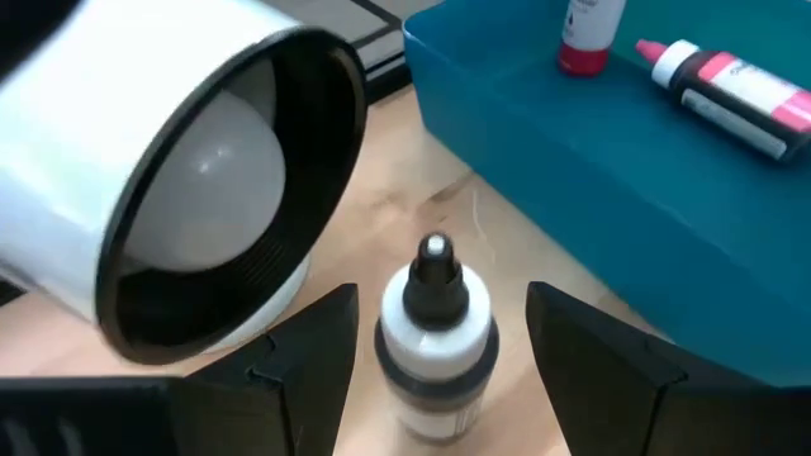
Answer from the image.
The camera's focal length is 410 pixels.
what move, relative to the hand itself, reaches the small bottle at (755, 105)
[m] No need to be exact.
right by 0.19 / up by 0.04 / forward by 0.14
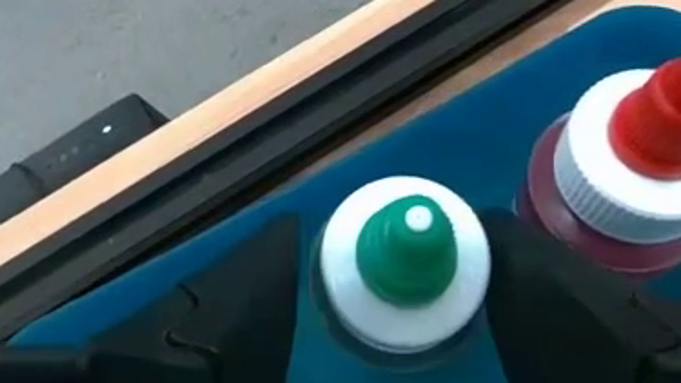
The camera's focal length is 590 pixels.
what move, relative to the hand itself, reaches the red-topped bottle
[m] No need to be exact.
right by 0.04 / up by 0.02 / back by 0.01
